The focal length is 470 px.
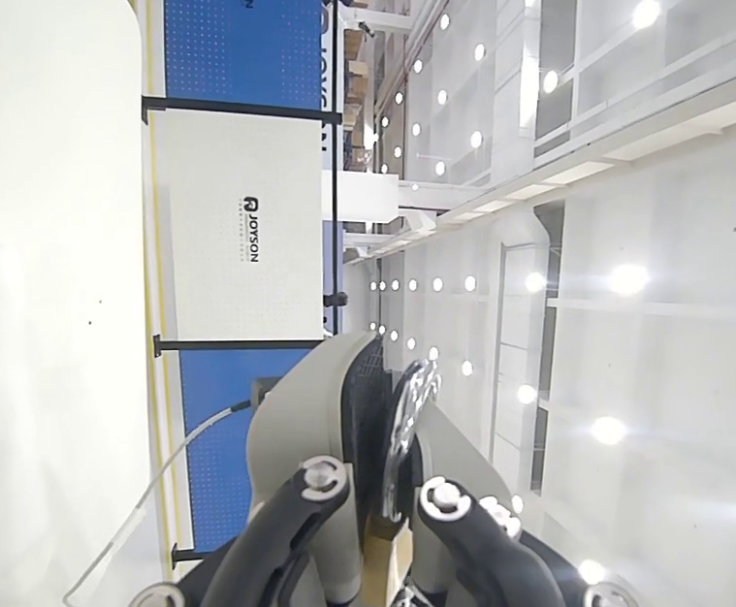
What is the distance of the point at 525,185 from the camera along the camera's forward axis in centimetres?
796.2

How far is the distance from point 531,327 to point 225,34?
23.552ft

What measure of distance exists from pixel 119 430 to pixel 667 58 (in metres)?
7.63

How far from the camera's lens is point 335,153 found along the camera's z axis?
299.5cm

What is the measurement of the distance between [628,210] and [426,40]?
21.853ft

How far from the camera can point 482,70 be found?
962.5 cm

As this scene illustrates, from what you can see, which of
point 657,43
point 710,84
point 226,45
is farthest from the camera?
point 657,43

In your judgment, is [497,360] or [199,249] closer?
[199,249]

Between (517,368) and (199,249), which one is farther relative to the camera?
(517,368)

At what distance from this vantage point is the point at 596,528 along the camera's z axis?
22.694 feet

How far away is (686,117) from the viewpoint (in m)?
5.48

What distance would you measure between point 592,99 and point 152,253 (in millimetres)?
6938

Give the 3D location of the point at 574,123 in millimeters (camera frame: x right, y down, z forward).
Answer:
(3209, -2784, 7477)

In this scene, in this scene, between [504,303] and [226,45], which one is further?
[504,303]

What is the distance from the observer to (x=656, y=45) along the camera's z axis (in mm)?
6223

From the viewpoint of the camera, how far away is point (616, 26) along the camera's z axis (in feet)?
22.44

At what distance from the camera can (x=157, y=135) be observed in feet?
9.54

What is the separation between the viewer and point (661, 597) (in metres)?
5.72

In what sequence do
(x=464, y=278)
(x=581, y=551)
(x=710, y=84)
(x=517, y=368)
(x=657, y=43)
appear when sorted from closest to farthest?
1. (x=710, y=84)
2. (x=657, y=43)
3. (x=581, y=551)
4. (x=517, y=368)
5. (x=464, y=278)

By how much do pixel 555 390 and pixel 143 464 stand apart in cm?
844.9

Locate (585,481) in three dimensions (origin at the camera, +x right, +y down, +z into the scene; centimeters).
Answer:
(367.6, 296.0, 723.7)

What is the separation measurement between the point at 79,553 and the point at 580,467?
8.36m

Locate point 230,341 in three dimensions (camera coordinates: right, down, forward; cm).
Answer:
(-90.4, 25.3, 309.4)
